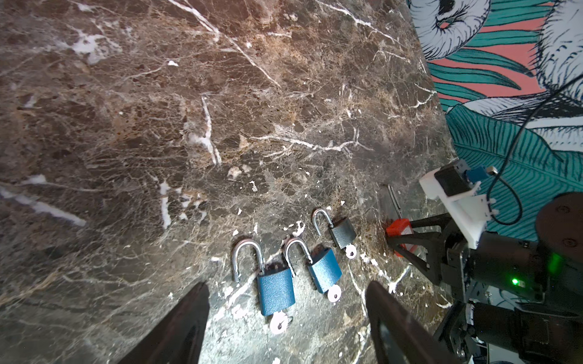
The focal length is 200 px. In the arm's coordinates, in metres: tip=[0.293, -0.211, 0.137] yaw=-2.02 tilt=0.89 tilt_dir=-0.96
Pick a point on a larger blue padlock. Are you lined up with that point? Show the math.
Larger blue padlock: pixel (275, 293)
Spot straight below the gripper: (216, 265)
Gap right in the picture ≈ 0.058 m
Gap up in the picture ≈ -0.028 m
Picture right, in the arm's axes = (cos(yaw), sin(yaw)) = (cos(-2.02), sin(-2.02)) = (-0.434, -0.901)
Picture up, in the arm's axes = (-sin(yaw), cos(yaw)) = (0.901, -0.434)
Move = gap right × picture right + gap up × picture up = 0.058 × (-0.434, -0.901) + (-0.028) × (0.901, -0.434) = (-0.050, -0.040) m
Target = tip + move = (0.293, -0.211) + (-0.050, -0.040) = (0.243, -0.251) m
Length of the move = √((-0.050)² + (-0.040)²) = 0.064 m
Lined up (within 0.02 m)? 0.064 ≥ 0.02, so no
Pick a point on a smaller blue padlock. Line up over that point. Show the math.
Smaller blue padlock: pixel (325, 272)
Spot straight below the gripper: (216, 265)
Gap right in the picture ≈ 0.124 m
Gap up in the picture ≈ -0.015 m
Picture right, in the arm's axes = (cos(yaw), sin(yaw)) = (cos(-2.02), sin(-2.02)) = (-0.434, -0.901)
Picture up, in the arm's axes = (-sin(yaw), cos(yaw)) = (0.901, -0.434)
Move = gap right × picture right + gap up × picture up = 0.124 × (-0.434, -0.901) + (-0.015) × (0.901, -0.434) = (-0.067, -0.105) m
Target = tip + move = (0.293, -0.211) + (-0.067, -0.105) = (0.226, -0.316) m
Length of the move = √((-0.067)² + (-0.105)²) = 0.125 m
Lined up to begin with (within 0.02 m)? 0.125 ≥ 0.02, so no
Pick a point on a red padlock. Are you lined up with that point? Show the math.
Red padlock: pixel (400, 229)
Spot straight below the gripper: (216, 265)
Gap right in the picture ≈ 0.278 m
Gap up in the picture ≈ 0.034 m
Picture right, in the arm's axes = (cos(yaw), sin(yaw)) = (cos(-2.02), sin(-2.02)) = (-0.434, -0.901)
Picture up, in the arm's axes = (-sin(yaw), cos(yaw)) = (0.901, -0.434)
Move = gap right × picture right + gap up × picture up = 0.278 × (-0.434, -0.901) + 0.034 × (0.901, -0.434) = (-0.090, -0.265) m
Target = tip + move = (0.293, -0.211) + (-0.090, -0.265) = (0.203, -0.476) m
Length of the move = √((-0.090)² + (-0.265)²) = 0.280 m
Lined up (within 0.02 m)? 0.280 ≥ 0.02, so no
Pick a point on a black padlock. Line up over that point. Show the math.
Black padlock: pixel (342, 233)
Spot straight below the gripper: (216, 265)
Gap right in the picture ≈ 0.157 m
Gap up in the picture ≈ 0.028 m
Picture right, in the arm's axes = (cos(yaw), sin(yaw)) = (cos(-2.02), sin(-2.02)) = (-0.434, -0.901)
Picture up, in the arm's axes = (-sin(yaw), cos(yaw)) = (0.901, -0.434)
Move = gap right × picture right + gap up × picture up = 0.157 × (-0.434, -0.901) + 0.028 × (0.901, -0.434) = (-0.043, -0.154) m
Target = tip + move = (0.293, -0.211) + (-0.043, -0.154) = (0.250, -0.365) m
Length of the move = √((-0.043)² + (-0.154)²) = 0.160 m
Lined up to begin with (within 0.02 m)? 0.160 ≥ 0.02, so no
